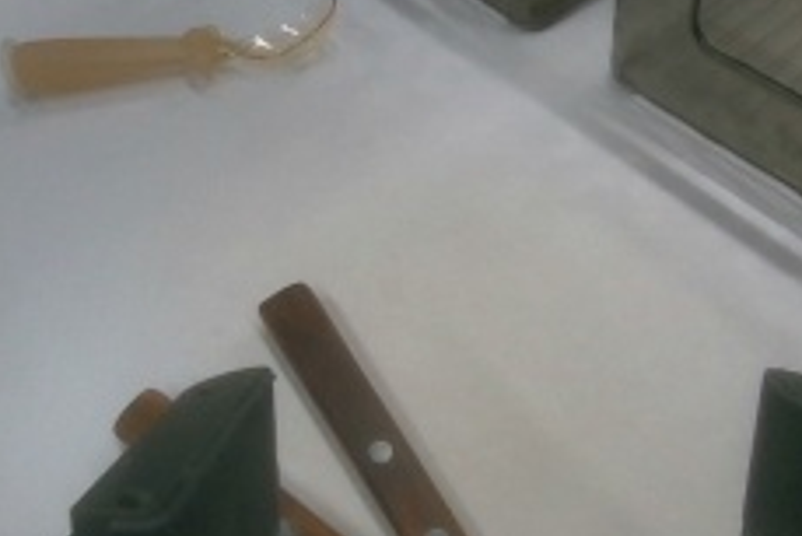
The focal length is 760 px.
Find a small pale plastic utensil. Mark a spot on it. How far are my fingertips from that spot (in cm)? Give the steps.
Where the fingertips would meet: at (504, 409), depth ≈ 11.2 cm
Small pale plastic utensil: at (64, 64), depth ≈ 28.3 cm
Ahead = object depth - fingertip depth = 28.3 - 11.2 = 17.1 cm
Right of the fingertips ≈ -15.0 cm
Down from the fingertips ≈ -11.9 cm
Distance = √(ahead² + right² + down²) = √(17.1² + (-15.0)² + (-11.9)²) = 25.7 cm
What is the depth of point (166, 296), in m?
0.234
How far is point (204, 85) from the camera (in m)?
0.284
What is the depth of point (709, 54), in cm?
21.8
